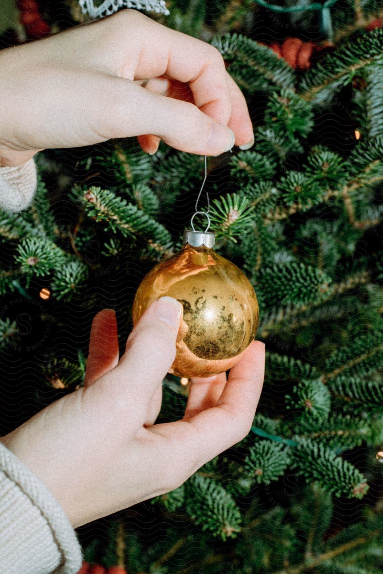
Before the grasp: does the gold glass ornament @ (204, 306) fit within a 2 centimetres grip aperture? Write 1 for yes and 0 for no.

0

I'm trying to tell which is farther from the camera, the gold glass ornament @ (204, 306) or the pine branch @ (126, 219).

pine branch

